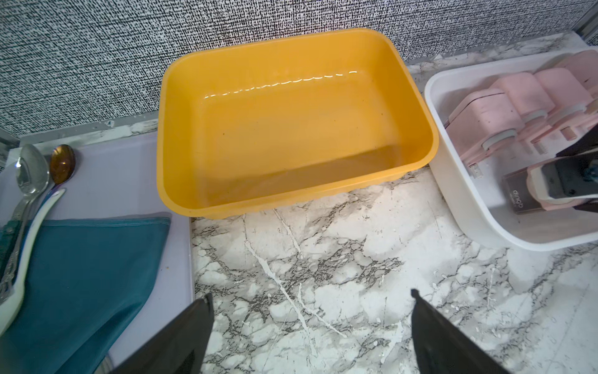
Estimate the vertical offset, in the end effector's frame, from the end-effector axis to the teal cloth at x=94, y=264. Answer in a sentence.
Go 4.3 inches down.
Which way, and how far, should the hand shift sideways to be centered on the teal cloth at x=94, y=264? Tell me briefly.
Approximately 10.6 inches left.
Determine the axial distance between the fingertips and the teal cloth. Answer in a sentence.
I'd say 5.3 inches.
